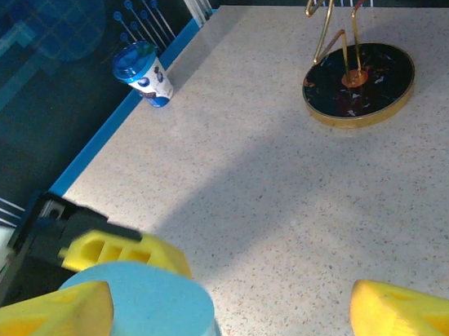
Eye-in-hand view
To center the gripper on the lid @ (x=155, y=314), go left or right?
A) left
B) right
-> A
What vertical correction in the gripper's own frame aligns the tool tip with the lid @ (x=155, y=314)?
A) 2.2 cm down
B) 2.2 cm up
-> A
